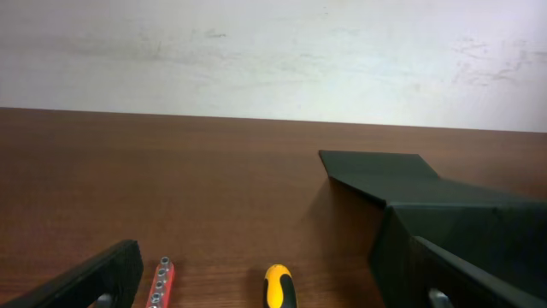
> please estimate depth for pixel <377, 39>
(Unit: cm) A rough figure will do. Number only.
58
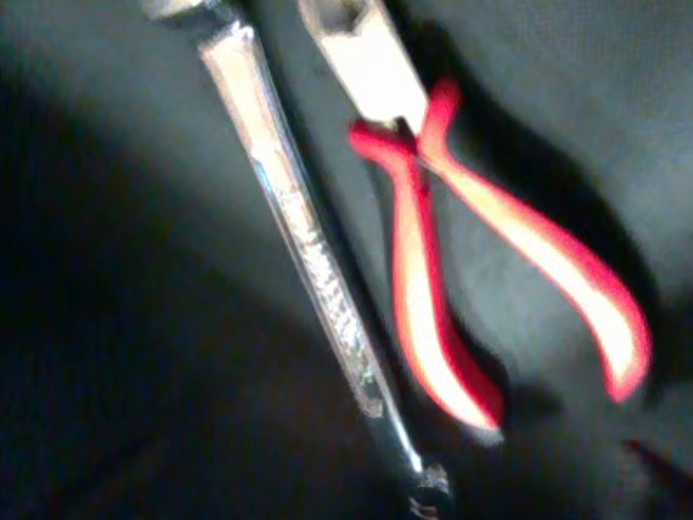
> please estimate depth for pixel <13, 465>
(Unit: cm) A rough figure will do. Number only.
12
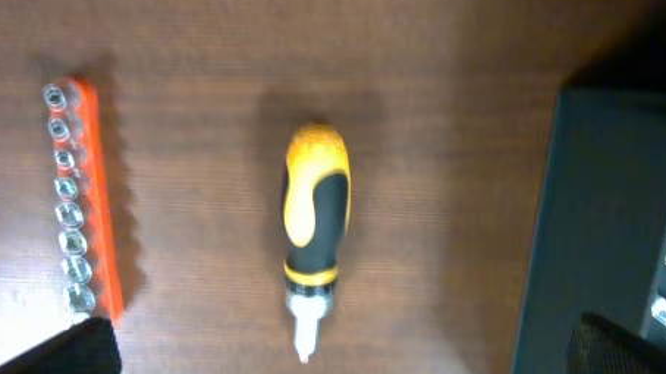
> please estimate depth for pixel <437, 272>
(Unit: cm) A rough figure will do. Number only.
24
